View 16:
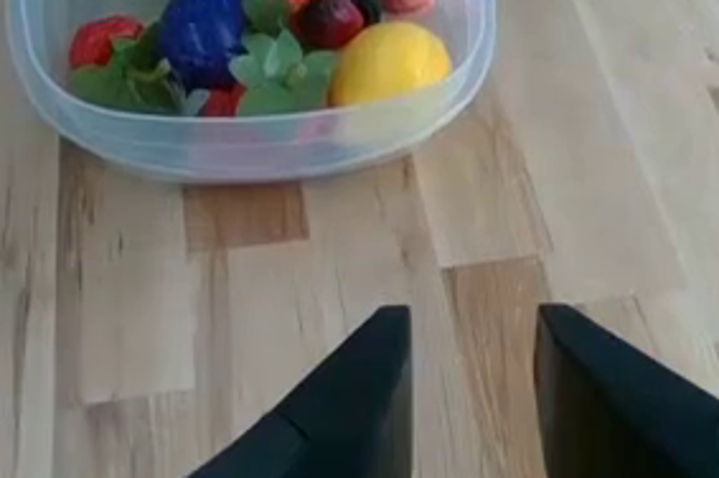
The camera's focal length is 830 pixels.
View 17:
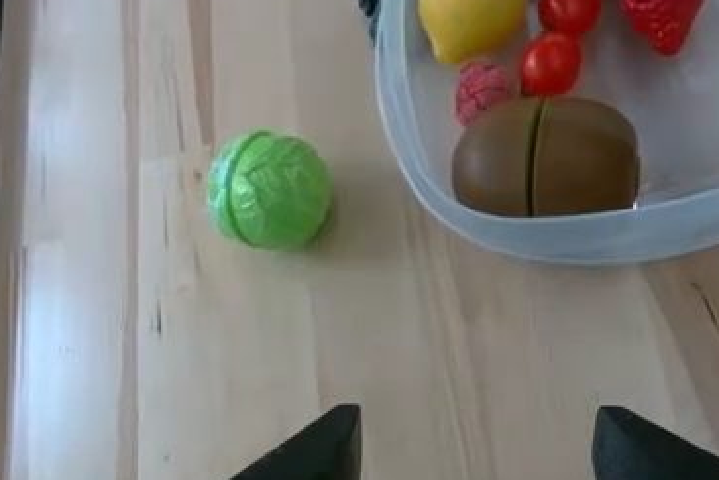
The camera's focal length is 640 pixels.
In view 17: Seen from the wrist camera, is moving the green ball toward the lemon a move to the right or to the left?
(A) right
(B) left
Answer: A
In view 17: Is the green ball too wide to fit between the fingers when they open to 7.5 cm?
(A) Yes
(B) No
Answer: B
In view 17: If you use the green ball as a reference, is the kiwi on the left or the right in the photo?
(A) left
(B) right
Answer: B
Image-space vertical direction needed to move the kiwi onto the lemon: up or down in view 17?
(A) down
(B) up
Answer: B
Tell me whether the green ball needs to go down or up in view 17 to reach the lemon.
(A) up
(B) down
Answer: A
